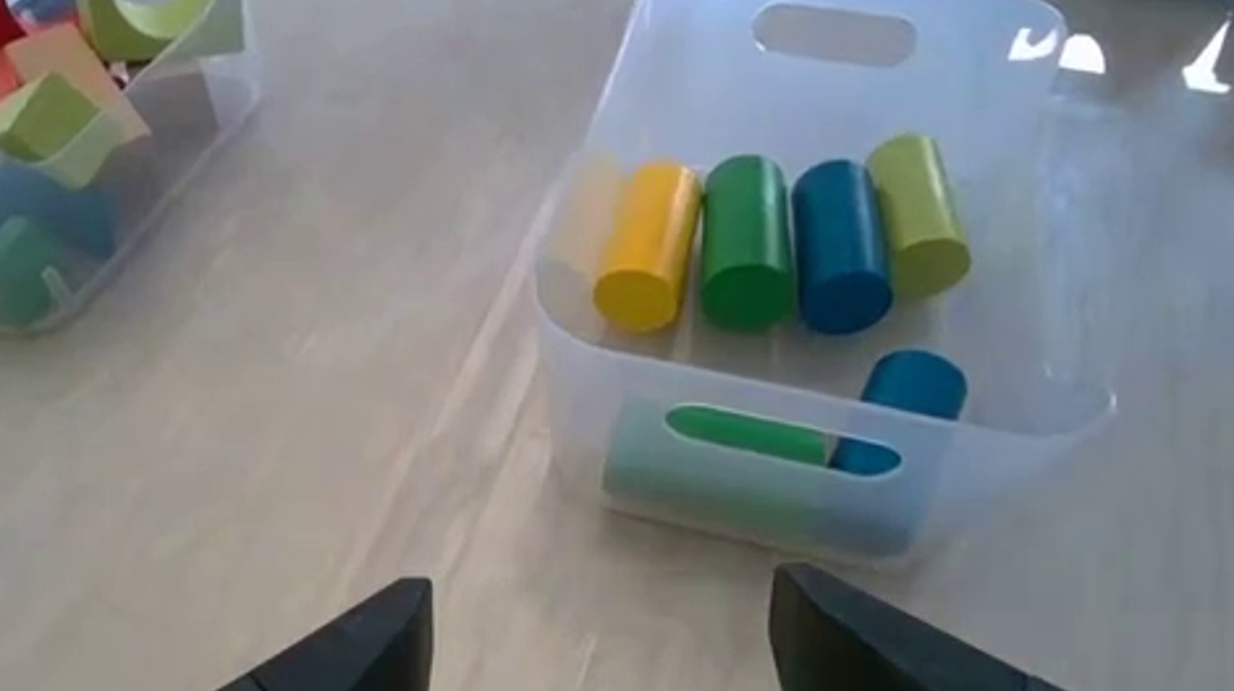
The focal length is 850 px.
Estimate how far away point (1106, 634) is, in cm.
24.1
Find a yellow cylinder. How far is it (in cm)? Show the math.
Location: (635, 294)
Opposite edges: (611, 236), (687, 257)
Size in the image = √((687 - 611)² + (257 - 236)²) = 79 px
Actual size ≈ 2.7 cm
Depth = focal length · actual size / size in the image = 850 · 2.7 / 79 = 29.1 cm
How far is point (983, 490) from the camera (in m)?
0.206
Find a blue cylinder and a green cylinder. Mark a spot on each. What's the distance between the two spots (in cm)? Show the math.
Blue cylinder: pixel (844, 297), depth ≈ 28.4 cm
Green cylinder: pixel (745, 194), depth ≈ 30.0 cm
Difference in the image plane ≈ 4.9 cm
Depth difference = 30.0 - 28.4 = 1.6 cm
Straight-line distance = √(difference in the image plane² + depth difference²) = √(4.9² + 1.6²) = 5.2 cm
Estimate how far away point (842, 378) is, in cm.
29.3
